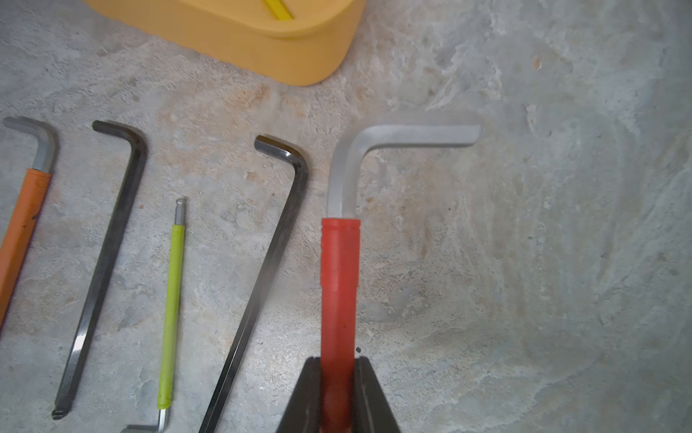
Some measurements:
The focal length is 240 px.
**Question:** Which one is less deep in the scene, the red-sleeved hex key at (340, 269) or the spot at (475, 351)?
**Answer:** The red-sleeved hex key at (340, 269)

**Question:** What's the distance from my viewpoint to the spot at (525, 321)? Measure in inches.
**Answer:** 7.1 in

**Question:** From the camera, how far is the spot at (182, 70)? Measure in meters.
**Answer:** 0.198 m

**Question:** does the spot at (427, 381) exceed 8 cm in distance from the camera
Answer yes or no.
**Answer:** Yes

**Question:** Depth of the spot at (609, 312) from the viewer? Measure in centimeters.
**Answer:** 18.1 cm

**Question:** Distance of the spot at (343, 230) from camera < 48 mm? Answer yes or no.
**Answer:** No

